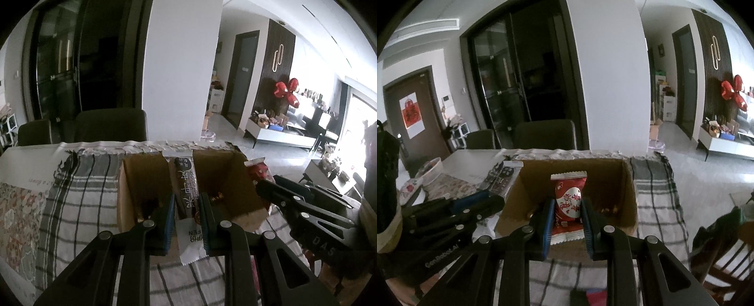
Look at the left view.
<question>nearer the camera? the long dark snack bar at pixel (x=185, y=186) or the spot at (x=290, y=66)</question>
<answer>The long dark snack bar at pixel (x=185, y=186)</answer>
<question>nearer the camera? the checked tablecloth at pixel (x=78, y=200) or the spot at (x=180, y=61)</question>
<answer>The checked tablecloth at pixel (x=78, y=200)</answer>
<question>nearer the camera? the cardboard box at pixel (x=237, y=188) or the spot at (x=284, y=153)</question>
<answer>The cardboard box at pixel (x=237, y=188)</answer>
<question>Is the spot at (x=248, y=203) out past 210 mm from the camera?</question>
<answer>Yes</answer>
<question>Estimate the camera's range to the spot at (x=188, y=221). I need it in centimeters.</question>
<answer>11.7 cm</answer>
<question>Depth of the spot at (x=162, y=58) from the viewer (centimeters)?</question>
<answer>94.7 cm</answer>
